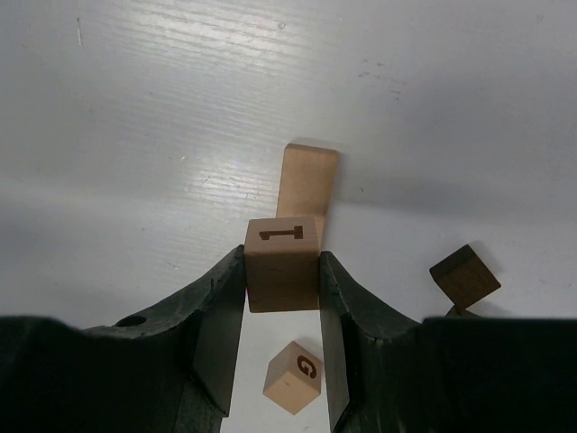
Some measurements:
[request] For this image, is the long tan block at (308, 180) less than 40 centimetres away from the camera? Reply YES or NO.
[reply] YES
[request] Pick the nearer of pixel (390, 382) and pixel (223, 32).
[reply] pixel (390, 382)
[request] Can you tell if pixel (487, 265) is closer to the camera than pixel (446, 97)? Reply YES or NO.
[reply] NO
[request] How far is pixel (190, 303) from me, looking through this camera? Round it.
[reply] approximately 9 centimetres
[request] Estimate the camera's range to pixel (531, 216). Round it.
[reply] approximately 21 centimetres
